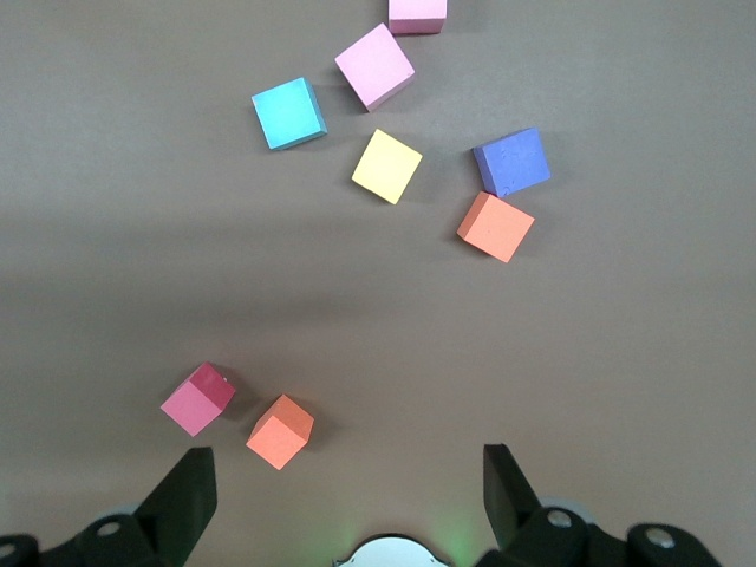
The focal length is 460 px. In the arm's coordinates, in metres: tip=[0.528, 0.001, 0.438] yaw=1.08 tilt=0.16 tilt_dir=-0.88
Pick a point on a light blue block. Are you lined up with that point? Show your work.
Light blue block: pixel (287, 109)
Going straight down, the gripper lands at: (388, 243)
Error right in the picture ≈ -0.108 m
Error up in the picture ≈ 0.159 m
Picture right, in the arm's axes = (cos(yaw), sin(yaw)) = (cos(1.08), sin(1.08)) = (0.471, 0.882)
Picture up, in the arm's axes = (-sin(yaw), cos(yaw)) = (-0.882, 0.471)
Move = error right × picture right + error up × picture up = -0.108 × (0.471, 0.882) + 0.159 × (-0.882, 0.471) = (-0.191, -0.020) m
Goal = tip + move = (0.528, 0.001) + (-0.191, -0.020) = (0.337, -0.019) m
Length of the move = √((-0.191)² + (-0.020)²) = 0.192 m
Lined up (within 0.02 m)? 0.192 ≥ 0.02, so no
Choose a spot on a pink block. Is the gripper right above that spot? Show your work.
Pink block: pixel (376, 67)
Going straight down, the gripper lands at: (388, 243)
Error right in the picture ≈ -0.010 m
Error up in the picture ≈ 0.197 m
Picture right, in the arm's axes = (cos(yaw), sin(yaw)) = (cos(1.08), sin(1.08)) = (0.471, 0.882)
Picture up, in the arm's axes = (-sin(yaw), cos(yaw)) = (-0.882, 0.471)
Move = error right × picture right + error up × picture up = -0.010 × (0.471, 0.882) + 0.197 × (-0.882, 0.471) = (-0.178, 0.084) m
Goal = tip + move = (0.528, 0.001) + (-0.178, 0.084) = (0.350, 0.085) m
Length of the move = √((-0.178)² + 0.084²) = 0.197 m
Lined up (within 0.02 m)? 0.197 ≥ 0.02, so no
